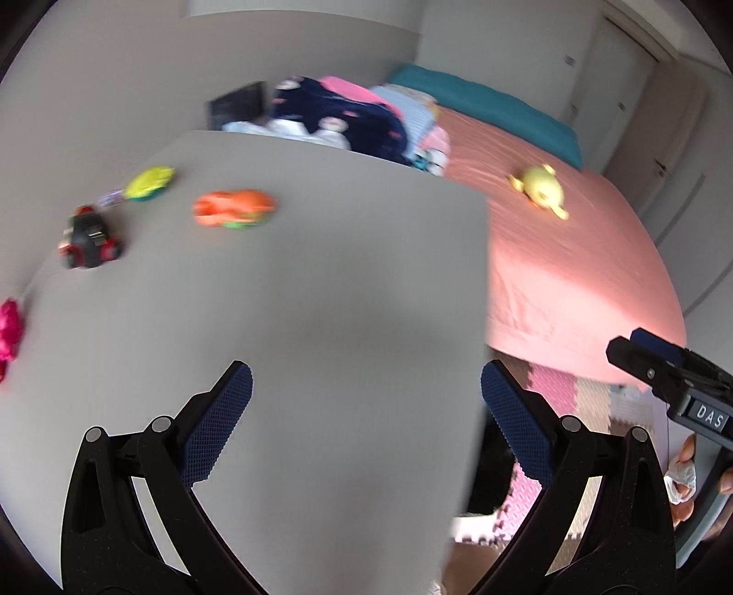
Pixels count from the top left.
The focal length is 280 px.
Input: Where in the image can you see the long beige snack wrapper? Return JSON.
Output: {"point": null}
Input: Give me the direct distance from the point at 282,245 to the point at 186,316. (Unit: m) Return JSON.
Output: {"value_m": 0.099}
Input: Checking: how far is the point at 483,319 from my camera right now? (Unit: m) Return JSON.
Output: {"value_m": 0.215}
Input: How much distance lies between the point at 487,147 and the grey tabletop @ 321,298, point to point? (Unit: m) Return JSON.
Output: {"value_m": 1.354}
